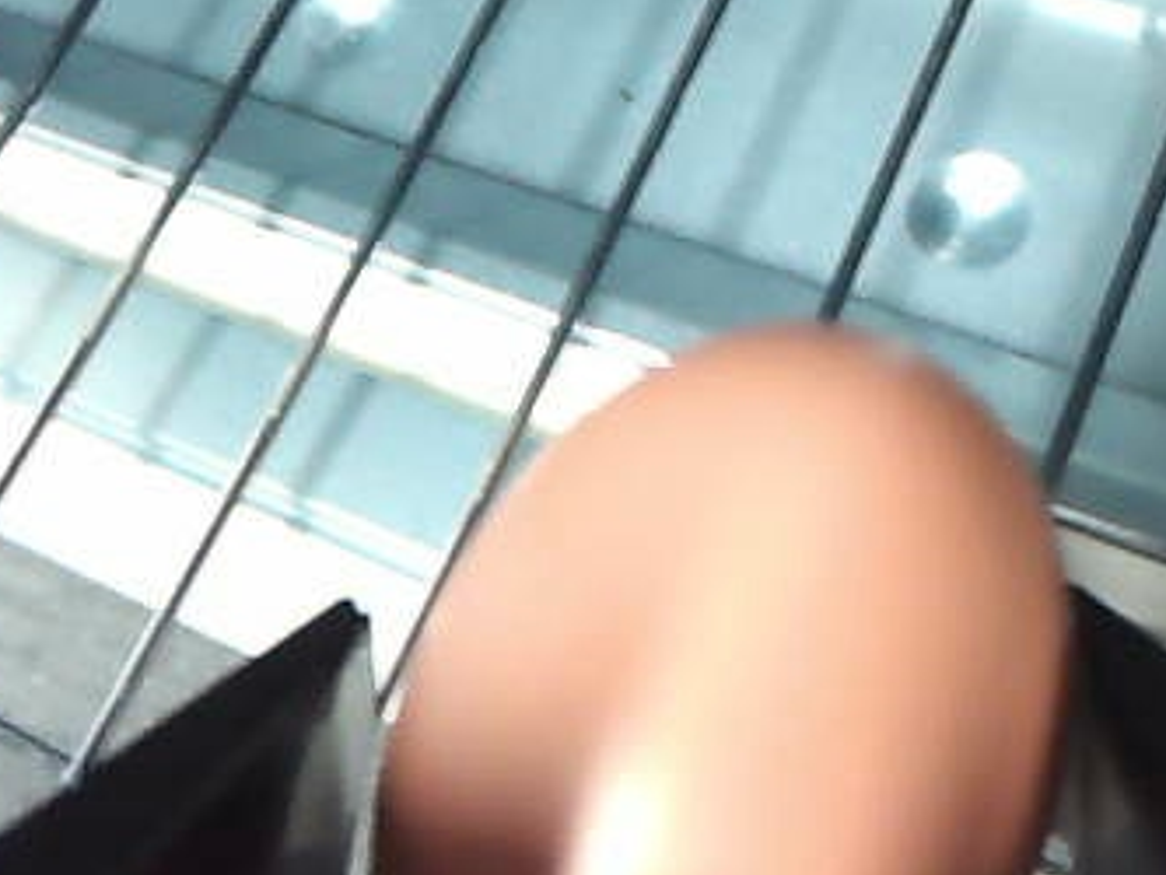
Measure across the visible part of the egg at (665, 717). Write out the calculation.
Real size ≈ 4.3 cm
Edges: (397, 717), (1059, 717)
Apparent size = 1059 - 397 = 662 px
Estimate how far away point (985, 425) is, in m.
0.113
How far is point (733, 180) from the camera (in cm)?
22.8
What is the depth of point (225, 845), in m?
0.091
